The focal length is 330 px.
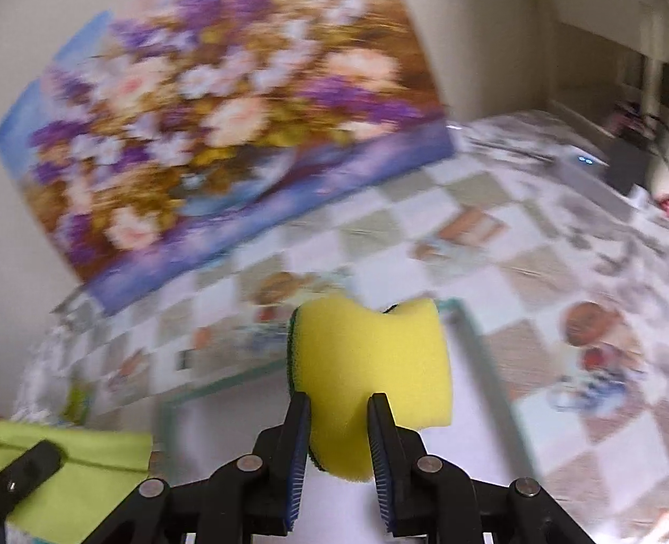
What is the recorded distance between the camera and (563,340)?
0.216 meters

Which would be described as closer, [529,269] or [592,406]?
[592,406]

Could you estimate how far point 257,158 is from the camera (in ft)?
1.223

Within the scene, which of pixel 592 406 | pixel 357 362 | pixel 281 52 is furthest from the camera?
pixel 281 52

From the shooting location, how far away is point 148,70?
0.956 ft

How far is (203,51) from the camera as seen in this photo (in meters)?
0.294

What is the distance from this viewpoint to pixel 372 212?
0.373 meters

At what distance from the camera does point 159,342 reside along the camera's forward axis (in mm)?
373

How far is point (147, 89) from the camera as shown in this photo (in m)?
0.303

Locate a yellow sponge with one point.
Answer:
[372,367]

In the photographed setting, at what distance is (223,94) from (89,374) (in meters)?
0.457

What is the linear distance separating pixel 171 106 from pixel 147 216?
0.498 feet

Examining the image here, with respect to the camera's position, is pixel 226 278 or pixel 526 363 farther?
pixel 226 278

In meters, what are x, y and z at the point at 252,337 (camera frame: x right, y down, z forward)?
(-0.085, 0.066, 0.324)

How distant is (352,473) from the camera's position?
0.372 ft

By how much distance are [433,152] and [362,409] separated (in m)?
0.364

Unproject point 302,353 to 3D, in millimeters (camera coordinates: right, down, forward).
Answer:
(-12, 31, 124)

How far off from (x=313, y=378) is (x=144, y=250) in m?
0.403
